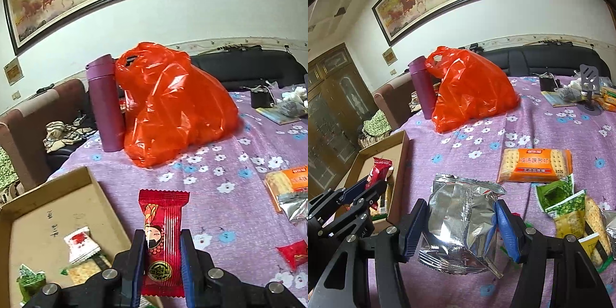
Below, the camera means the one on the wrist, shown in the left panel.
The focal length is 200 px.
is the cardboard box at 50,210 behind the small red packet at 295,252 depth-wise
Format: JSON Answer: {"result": true}
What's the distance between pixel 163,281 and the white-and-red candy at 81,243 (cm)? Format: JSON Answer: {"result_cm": 15.1}
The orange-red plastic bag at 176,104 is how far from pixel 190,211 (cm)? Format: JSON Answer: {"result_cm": 19.7}
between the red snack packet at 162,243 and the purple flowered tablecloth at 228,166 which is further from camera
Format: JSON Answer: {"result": "purple flowered tablecloth"}
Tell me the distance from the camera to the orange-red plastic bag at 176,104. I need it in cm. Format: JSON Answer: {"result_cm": 35.5}
